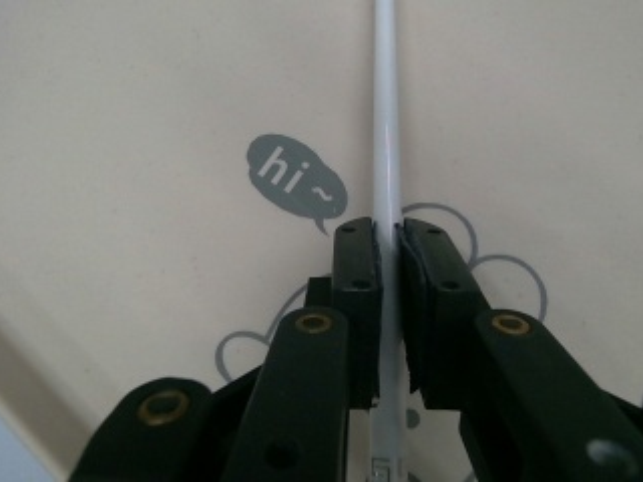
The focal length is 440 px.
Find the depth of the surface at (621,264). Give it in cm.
11.0 cm.
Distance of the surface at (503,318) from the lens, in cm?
7.1 cm.
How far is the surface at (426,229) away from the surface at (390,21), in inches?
2.9 in.
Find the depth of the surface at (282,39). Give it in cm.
13.2 cm.
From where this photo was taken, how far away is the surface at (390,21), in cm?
12.9 cm.
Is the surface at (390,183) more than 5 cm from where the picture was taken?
Yes.
